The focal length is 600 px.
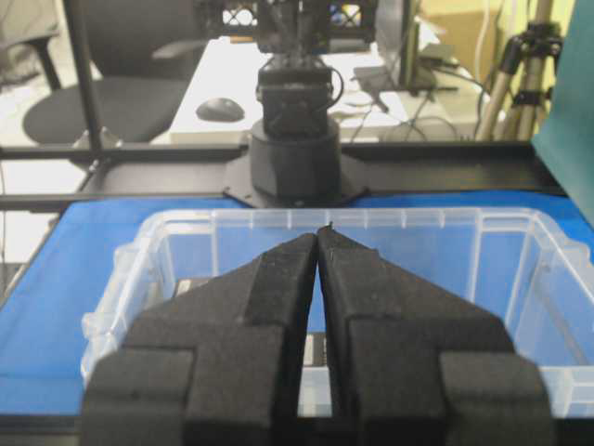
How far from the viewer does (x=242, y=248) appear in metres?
0.458

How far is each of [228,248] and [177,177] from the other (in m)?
0.306

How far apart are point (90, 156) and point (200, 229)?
1.317 feet

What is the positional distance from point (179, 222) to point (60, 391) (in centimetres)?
14.8

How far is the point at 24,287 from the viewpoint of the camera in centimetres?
54.3

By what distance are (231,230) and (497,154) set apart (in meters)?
0.449

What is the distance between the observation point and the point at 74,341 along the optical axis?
1.572 ft

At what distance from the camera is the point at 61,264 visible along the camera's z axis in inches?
22.60

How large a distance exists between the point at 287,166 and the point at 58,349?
266 millimetres

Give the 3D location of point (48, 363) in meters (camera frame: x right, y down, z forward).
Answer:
(-0.186, 0.100, 0.458)

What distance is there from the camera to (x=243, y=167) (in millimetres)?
696

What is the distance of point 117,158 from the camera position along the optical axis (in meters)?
0.787

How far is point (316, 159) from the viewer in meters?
0.594

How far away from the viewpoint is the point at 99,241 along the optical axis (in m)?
0.609

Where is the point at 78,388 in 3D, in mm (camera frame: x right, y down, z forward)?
(-155, 113, 435)

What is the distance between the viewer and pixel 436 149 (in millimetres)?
766

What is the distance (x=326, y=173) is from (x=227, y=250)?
18.7 centimetres

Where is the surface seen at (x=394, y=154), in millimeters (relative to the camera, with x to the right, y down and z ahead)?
(130, -98, 769)
